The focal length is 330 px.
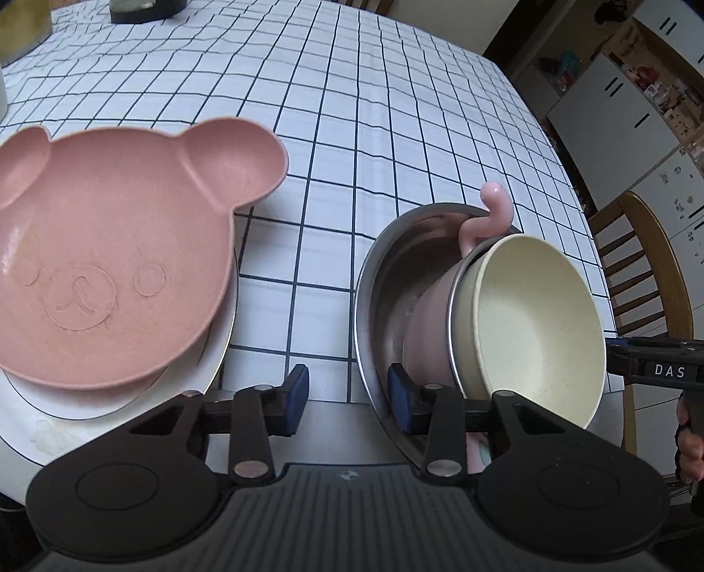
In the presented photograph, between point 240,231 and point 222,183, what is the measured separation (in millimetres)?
43

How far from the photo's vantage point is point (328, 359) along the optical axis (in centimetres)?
20.0

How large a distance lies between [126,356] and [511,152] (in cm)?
47.2

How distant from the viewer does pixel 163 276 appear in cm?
16.3

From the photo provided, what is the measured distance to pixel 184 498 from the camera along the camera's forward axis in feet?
0.15

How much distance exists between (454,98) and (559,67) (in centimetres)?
270.1

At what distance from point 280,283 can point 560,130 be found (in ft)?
8.70

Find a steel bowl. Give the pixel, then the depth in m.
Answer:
(387, 282), 0.187 m

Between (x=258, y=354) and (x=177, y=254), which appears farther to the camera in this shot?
(x=258, y=354)

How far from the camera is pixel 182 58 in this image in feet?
0.91

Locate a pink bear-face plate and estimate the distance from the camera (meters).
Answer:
[115, 269], 0.159 meters

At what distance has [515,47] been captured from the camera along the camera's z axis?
6.795ft

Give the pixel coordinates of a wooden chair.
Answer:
(638, 264)

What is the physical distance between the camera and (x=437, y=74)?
0.42 metres

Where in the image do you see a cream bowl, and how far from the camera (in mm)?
(537, 326), 181 mm

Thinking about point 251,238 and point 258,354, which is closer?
point 258,354

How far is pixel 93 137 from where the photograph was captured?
5.85 inches

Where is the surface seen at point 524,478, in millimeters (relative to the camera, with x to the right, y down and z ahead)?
(35, 36, 50)

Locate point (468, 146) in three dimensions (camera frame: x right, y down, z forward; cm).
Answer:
(14.6, -17.6, 34.9)

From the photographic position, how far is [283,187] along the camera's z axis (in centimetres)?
24.2

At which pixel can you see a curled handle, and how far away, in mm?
(493,211), 182 mm

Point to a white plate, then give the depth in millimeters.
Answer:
(110, 396), 126 millimeters

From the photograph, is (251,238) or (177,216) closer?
(177,216)
